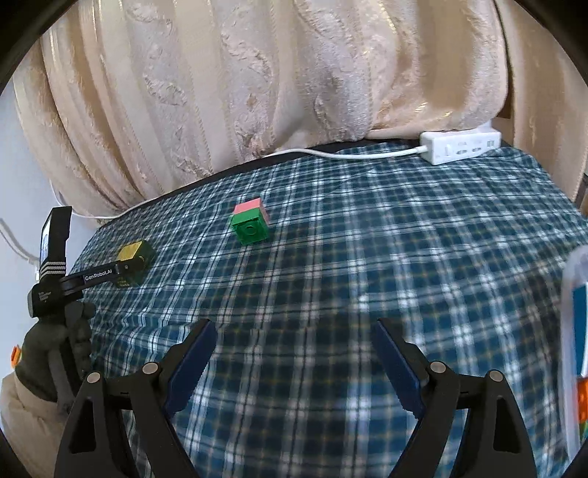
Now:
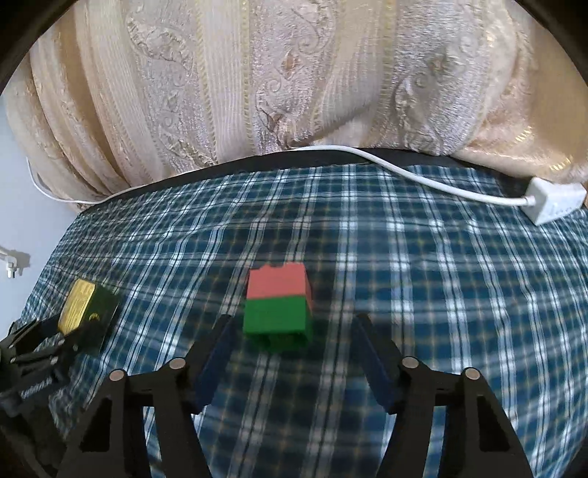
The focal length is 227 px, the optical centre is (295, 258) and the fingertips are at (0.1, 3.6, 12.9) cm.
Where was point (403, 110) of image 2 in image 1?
[323, 117]
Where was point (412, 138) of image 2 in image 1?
[334, 133]
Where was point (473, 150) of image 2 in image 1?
[379, 130]
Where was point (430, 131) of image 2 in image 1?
[341, 125]
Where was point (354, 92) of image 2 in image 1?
[291, 113]
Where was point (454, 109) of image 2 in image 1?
[349, 107]
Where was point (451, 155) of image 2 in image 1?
[365, 137]
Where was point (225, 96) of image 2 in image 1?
[214, 127]
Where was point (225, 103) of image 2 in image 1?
[214, 131]
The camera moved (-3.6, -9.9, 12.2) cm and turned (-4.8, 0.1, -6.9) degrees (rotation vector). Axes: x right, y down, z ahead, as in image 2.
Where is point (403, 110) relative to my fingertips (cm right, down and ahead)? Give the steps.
Match in image 1: (323, 117)
Lens distortion: too large to triangulate
Estimated depth: about 17.3 cm
Right of the camera: about 10.9 cm
Down from the camera: about -14.9 cm
Offset = (right, down, depth) - fingertips = (10.9, -14.9, 17.3) - (0.1, 3.6, 12.9) = (10.8, -18.5, 4.4) cm
Is that point where the fingertips would close? no
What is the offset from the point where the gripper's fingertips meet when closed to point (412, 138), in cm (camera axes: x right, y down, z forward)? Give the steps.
Match in image 1: (334, 133)
Lens distortion: too large to triangulate
Estimated depth: about 20.0 cm
Right of the camera: about 12.9 cm
Down from the camera: about -13.2 cm
Offset = (right, down, depth) - fingertips = (12.9, -13.2, 20.0) - (0.1, 3.6, 12.9) = (12.8, -16.8, 7.1) cm
Is that point where the fingertips would close? no
